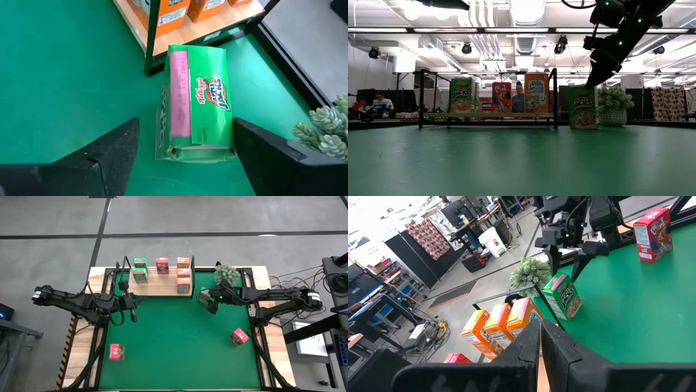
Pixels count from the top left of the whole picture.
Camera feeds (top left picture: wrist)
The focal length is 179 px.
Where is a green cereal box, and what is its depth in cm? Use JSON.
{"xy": [197, 103], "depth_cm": 9.9}
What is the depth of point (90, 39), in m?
0.240
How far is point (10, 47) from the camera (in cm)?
21.5
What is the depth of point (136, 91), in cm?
22.7
